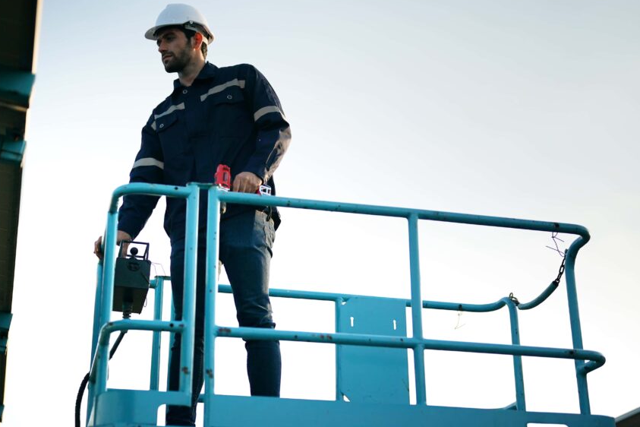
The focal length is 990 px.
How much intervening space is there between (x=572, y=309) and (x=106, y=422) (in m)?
2.40

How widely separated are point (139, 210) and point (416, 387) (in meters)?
1.93

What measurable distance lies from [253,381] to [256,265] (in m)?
0.58

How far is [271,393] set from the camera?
4649mm

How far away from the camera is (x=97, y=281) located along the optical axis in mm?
5144

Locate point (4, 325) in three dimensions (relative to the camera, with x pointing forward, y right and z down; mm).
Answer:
(8846, -2827, 1002)

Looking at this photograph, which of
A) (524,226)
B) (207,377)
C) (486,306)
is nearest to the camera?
(207,377)

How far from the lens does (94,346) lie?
4899 millimetres

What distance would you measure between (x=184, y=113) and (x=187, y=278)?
1510 mm

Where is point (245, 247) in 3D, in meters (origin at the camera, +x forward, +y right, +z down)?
(4.90, -0.37, 0.17)

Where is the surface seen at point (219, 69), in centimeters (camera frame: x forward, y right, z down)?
(554, -57, -81)

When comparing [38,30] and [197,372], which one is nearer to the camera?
[197,372]

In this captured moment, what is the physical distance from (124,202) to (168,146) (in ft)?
1.38

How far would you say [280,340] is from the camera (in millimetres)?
4302

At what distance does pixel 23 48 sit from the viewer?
5.88 m

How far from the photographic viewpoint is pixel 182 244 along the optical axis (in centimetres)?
507

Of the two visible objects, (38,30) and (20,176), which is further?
(20,176)

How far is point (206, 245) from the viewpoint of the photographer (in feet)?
15.6

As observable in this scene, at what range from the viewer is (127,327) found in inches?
159

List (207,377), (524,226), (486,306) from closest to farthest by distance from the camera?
(207,377)
(524,226)
(486,306)

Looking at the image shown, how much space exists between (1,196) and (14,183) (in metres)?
0.25

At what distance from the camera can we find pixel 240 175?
488 centimetres

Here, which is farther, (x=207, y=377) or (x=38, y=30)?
(x=38, y=30)
